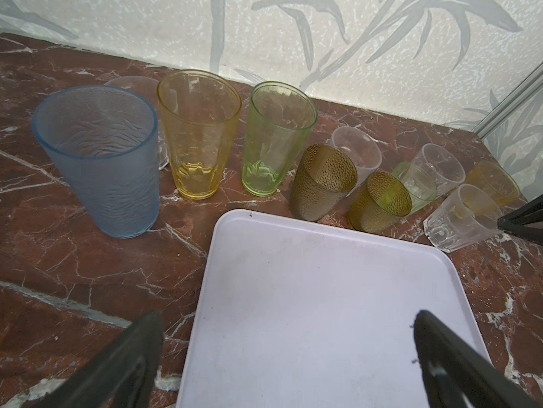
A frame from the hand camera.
How far is the tall grey-blue tumbler from the tool's pointing line, up or down, in the wrist camera image? [centimetres] Use signs: + is up. 2.6
distance gripper fingertips→the tray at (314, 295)? [centimetres] 24.0
Looking down the gripper's axis, how far ahead of the tips is the tall grey-blue tumbler? [centimetres] 17.6
